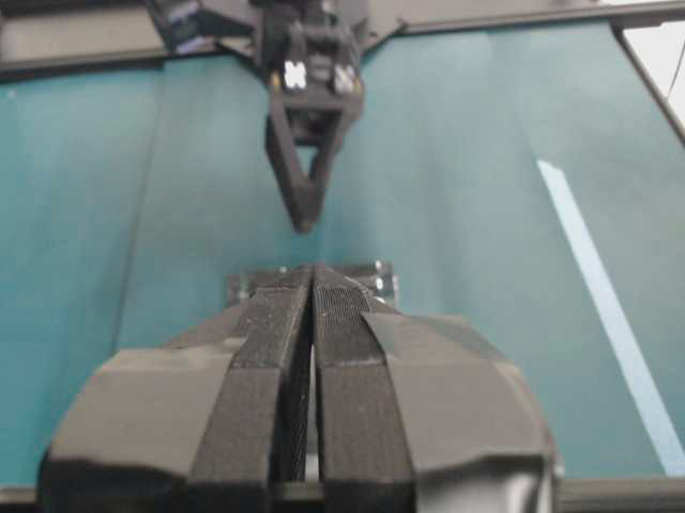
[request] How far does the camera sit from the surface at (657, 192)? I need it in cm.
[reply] 47.8
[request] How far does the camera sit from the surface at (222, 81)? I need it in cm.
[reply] 61.7
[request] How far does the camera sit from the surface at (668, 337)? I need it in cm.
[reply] 39.3
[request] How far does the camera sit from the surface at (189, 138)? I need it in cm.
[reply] 56.0
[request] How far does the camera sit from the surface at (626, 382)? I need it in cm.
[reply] 37.4
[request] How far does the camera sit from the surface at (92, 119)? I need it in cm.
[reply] 59.2
